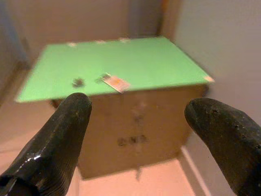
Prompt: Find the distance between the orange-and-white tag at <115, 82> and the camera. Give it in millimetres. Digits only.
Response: 535

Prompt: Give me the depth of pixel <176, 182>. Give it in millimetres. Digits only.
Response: 823

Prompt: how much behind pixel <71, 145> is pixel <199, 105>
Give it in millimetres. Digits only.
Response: 20

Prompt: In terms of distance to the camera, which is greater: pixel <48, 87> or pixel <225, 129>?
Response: pixel <48, 87>

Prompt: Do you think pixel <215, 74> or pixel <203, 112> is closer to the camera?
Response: pixel <203, 112>

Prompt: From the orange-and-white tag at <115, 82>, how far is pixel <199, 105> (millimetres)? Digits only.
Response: 457

